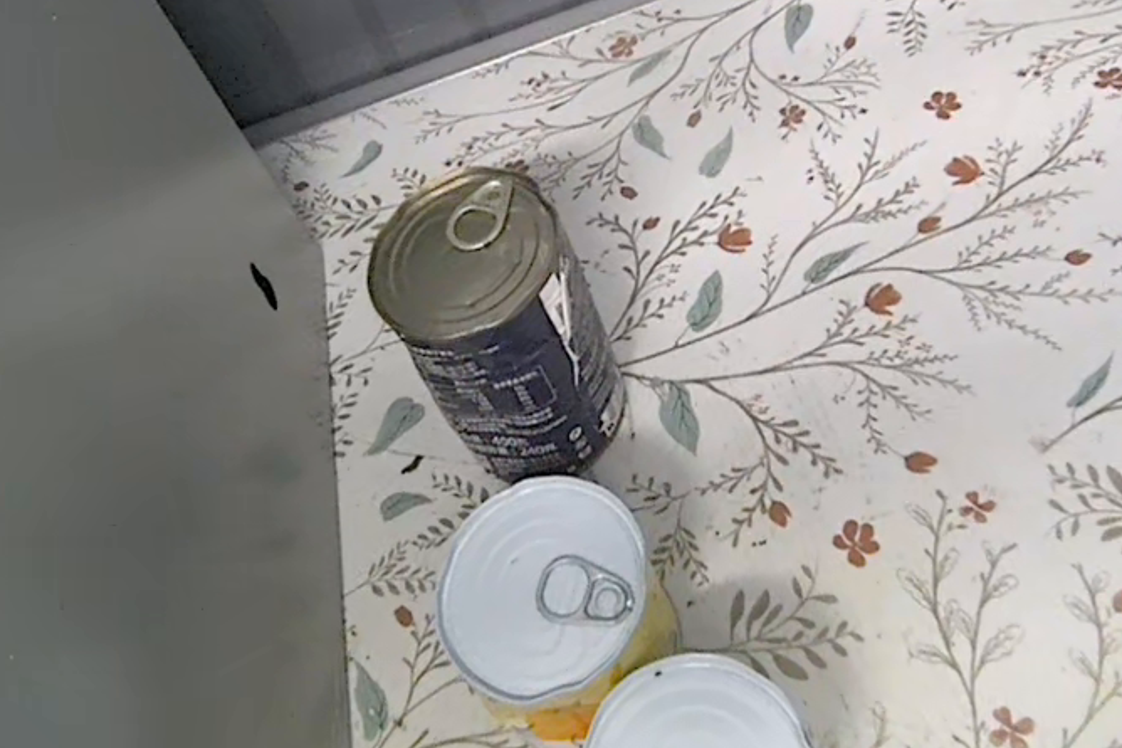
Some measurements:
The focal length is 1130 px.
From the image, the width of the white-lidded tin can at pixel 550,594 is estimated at 2.9 in.
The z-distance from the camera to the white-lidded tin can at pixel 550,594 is 15.0 in.
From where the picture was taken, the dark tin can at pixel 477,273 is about 16.1 in away.
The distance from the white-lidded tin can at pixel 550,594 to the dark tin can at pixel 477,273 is 4.3 in.
